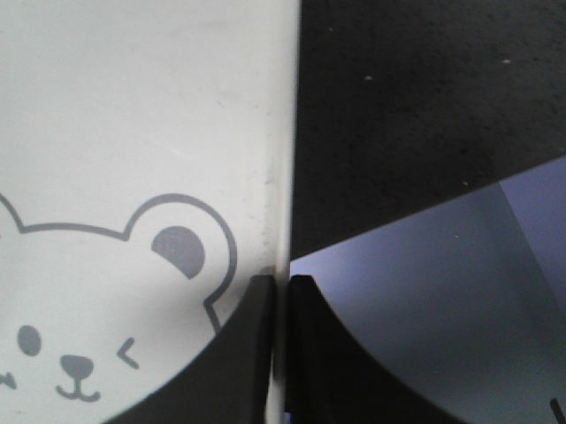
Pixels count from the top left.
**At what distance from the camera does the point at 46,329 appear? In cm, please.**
~14.8 cm

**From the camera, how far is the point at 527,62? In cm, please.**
~25.4 cm

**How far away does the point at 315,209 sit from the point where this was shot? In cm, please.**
~26.5 cm

